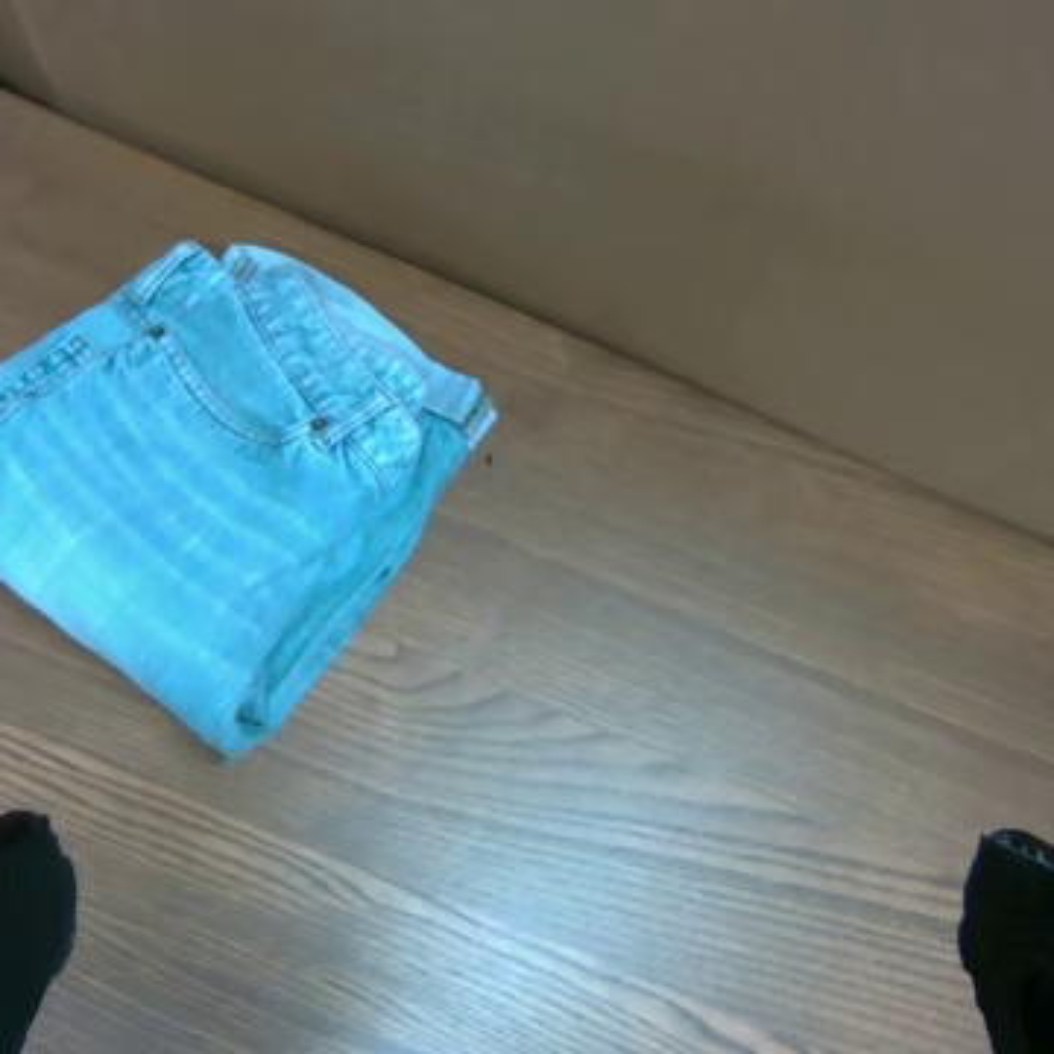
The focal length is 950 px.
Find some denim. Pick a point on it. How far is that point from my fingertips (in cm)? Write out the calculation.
Where the fingertips would meet: pixel (509, 866), depth ≈ 9.5 cm
Denim: pixel (200, 466), depth ≈ 52.7 cm
Forward = object depth − fingertip depth = 52.7 − 9.5 = 43.2 cm
Right of the fingertips ≈ -17.6 cm
Down from the fingertips ≈ -6.9 cm
Straight-line distance = √(forward² + right² + down²) = √(43.2² + (-17.6)² + (-6.9)²) = 47.2 cm
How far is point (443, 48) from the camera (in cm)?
48.2
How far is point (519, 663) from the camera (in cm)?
57.0
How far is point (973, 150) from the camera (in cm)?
41.9
